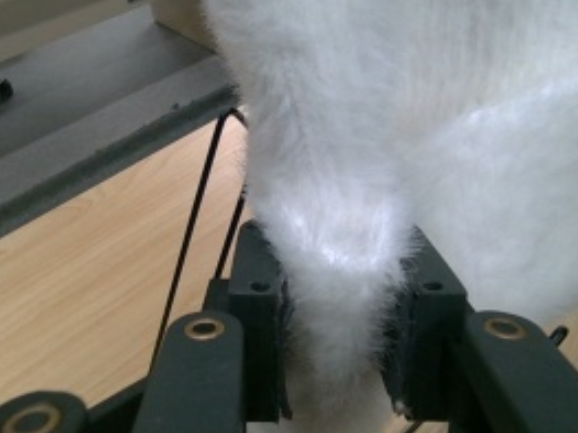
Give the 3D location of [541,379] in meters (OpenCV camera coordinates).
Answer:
(0.031, 0.020, 0.059)

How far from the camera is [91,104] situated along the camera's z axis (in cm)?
160.7

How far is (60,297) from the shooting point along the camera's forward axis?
361 mm

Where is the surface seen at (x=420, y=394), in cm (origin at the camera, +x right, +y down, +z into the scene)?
(2.2, 3.0, 8.0)

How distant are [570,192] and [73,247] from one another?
0.375 m

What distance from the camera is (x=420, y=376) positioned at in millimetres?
79

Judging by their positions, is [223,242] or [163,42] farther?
[163,42]

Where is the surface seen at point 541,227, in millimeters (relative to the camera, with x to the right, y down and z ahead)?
(66, 3, 127)

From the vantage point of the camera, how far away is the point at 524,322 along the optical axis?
0.238 feet

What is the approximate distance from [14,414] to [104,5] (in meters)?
1.478

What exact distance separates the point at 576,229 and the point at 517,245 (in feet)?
0.061

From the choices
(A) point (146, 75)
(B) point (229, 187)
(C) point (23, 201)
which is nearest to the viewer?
(B) point (229, 187)

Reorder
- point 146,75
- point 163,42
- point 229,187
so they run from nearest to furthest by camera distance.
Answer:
point 229,187, point 146,75, point 163,42

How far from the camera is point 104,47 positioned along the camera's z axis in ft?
6.152

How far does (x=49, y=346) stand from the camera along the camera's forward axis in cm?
33.3

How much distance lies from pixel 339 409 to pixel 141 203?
0.370 meters

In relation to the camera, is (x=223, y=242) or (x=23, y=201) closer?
(x=223, y=242)

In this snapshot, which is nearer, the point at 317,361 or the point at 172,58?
the point at 317,361

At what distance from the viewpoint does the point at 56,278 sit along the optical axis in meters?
0.375

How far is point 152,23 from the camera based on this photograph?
200.7cm

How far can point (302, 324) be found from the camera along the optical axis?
0.086 meters

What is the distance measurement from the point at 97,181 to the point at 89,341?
1134mm

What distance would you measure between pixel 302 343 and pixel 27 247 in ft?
1.260
